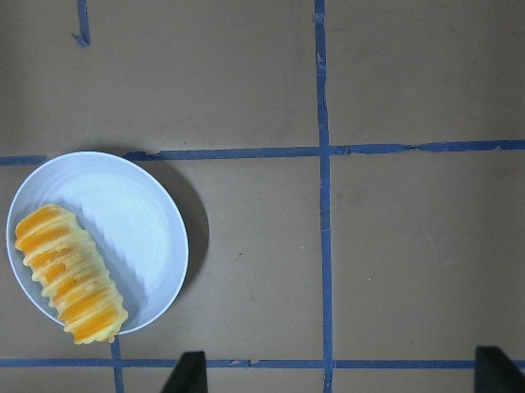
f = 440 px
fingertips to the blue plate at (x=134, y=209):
0.38 m
